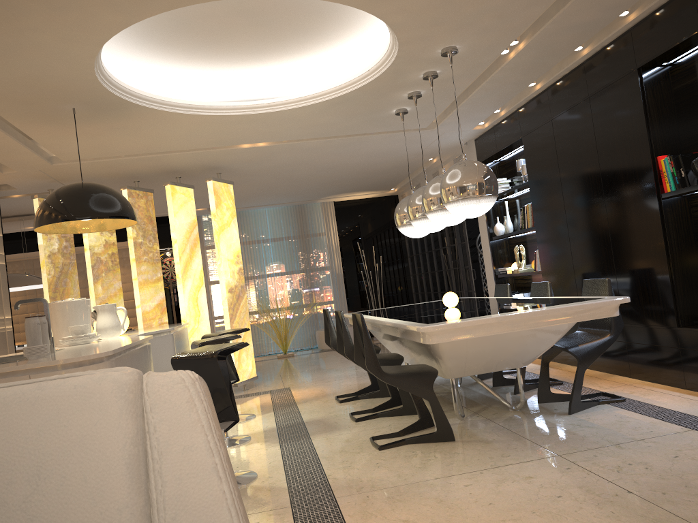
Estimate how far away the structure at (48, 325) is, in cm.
326.2
